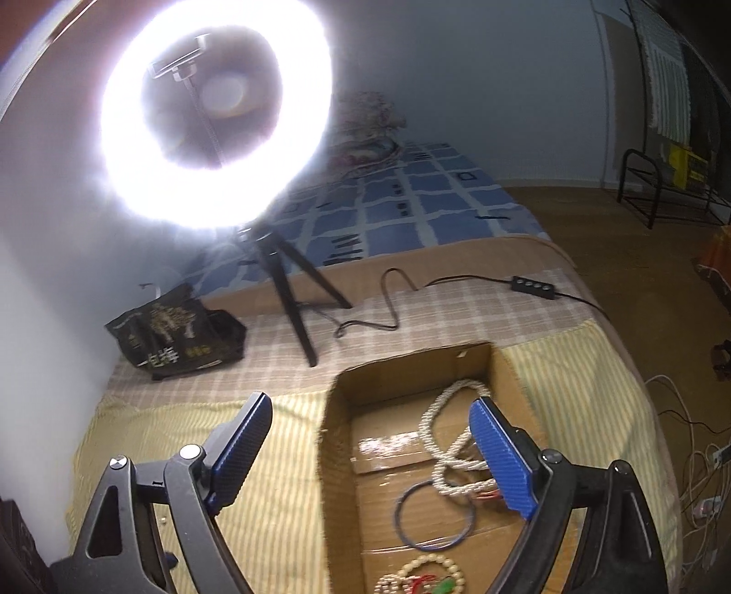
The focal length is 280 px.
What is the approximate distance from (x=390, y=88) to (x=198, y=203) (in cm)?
133.6

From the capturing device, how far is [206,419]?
33.1cm

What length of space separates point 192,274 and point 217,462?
33.54 inches

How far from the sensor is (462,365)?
0.892 feet

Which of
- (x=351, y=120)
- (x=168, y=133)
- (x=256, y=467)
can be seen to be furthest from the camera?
(x=351, y=120)

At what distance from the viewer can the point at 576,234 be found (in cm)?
98.2

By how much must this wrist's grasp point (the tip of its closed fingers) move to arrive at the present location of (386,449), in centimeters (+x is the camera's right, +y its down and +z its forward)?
(1.7, 9.3, 12.7)

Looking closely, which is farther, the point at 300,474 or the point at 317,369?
the point at 317,369

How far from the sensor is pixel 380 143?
867mm

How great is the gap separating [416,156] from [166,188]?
107.9 centimetres

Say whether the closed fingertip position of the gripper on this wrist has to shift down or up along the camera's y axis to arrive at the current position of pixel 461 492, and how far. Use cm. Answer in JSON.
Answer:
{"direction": "down", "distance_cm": 11.0}

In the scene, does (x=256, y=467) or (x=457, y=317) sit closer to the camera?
(x=256, y=467)

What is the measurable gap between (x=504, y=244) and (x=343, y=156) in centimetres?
71.3

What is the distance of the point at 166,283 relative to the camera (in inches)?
27.50

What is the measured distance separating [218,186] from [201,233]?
805 millimetres

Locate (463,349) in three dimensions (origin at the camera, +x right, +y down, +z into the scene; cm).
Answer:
(9.2, 3.1, 25.8)

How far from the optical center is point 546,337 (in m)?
0.299

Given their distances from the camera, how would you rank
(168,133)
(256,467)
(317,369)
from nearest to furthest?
1. (168,133)
2. (256,467)
3. (317,369)

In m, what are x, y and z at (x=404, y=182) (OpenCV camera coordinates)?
(0.117, -0.436, 0.825)

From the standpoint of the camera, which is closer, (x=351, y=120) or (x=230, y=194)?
(x=230, y=194)

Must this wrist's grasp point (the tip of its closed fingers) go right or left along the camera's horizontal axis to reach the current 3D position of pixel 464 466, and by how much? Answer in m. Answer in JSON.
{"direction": "right", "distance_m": 0.083}

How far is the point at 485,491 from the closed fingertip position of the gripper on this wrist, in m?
0.158

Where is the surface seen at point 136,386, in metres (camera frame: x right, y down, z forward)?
(-0.466, 0.138, 0.411)

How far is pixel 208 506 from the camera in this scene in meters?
0.055

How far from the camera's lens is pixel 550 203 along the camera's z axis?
3.956 ft

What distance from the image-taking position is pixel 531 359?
0.938 ft

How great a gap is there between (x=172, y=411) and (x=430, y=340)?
40.7 centimetres
